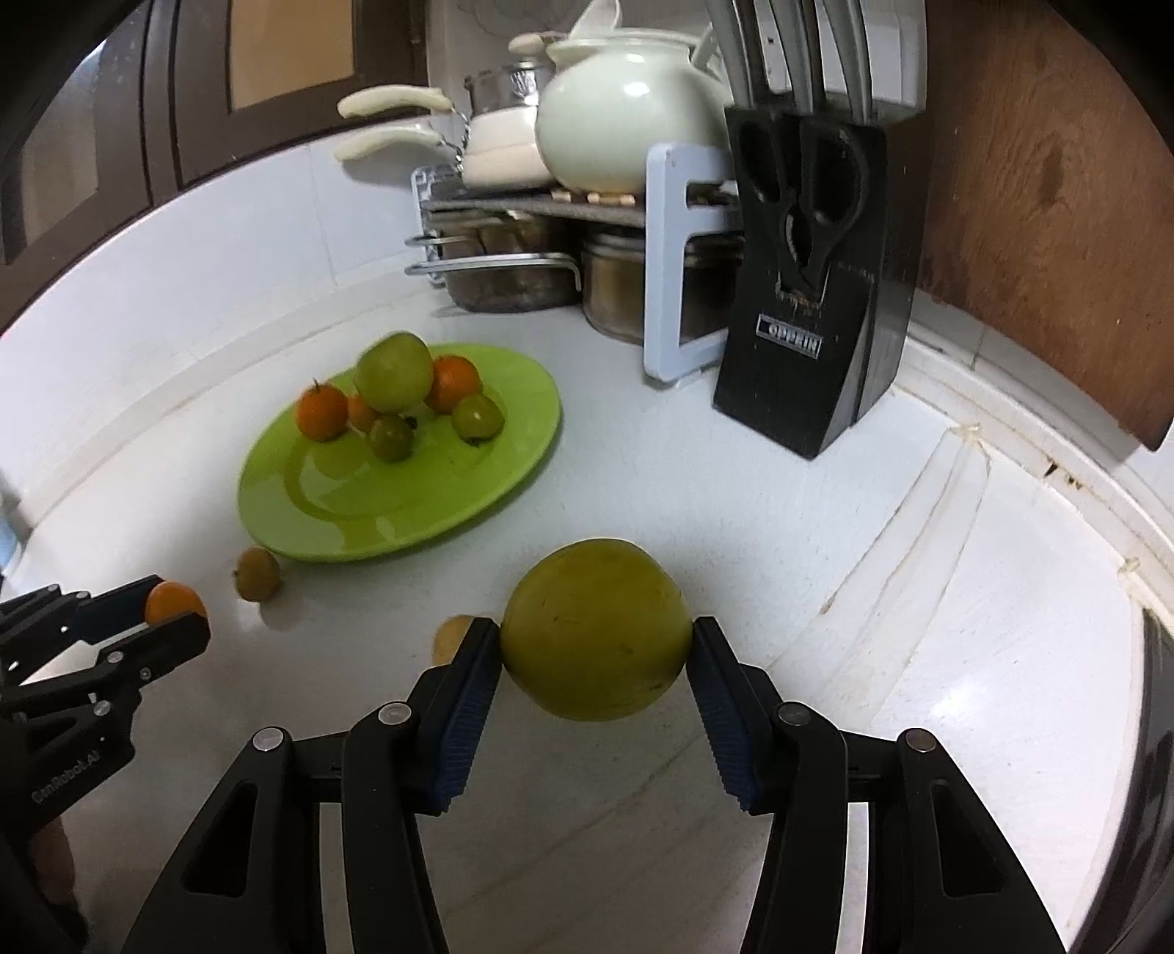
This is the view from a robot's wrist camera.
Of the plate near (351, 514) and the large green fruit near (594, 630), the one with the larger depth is the plate.
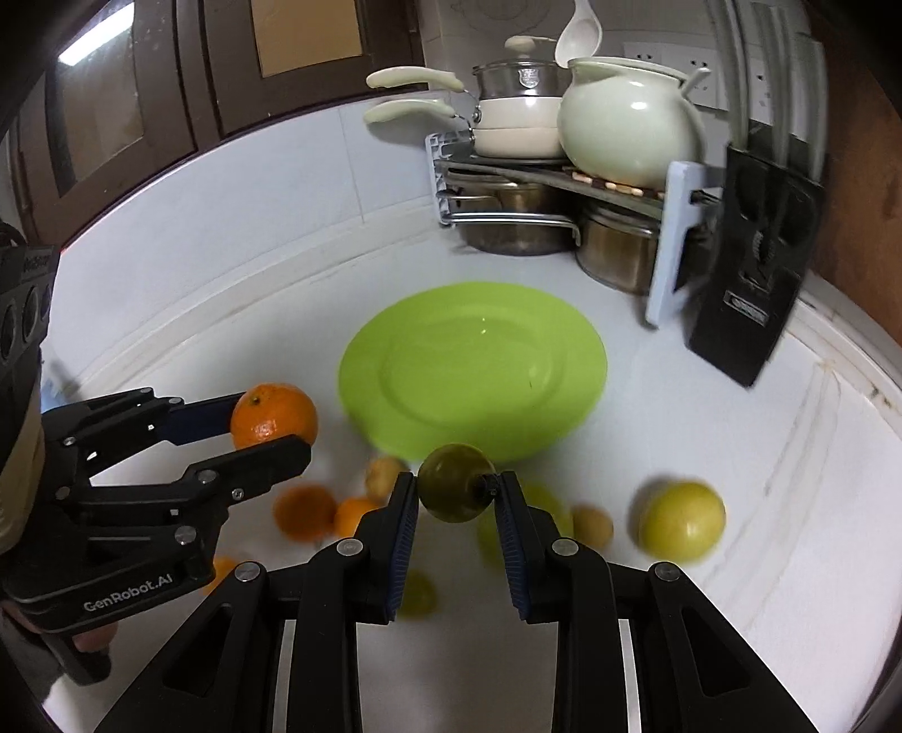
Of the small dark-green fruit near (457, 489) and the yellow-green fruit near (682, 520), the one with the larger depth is the yellow-green fruit.
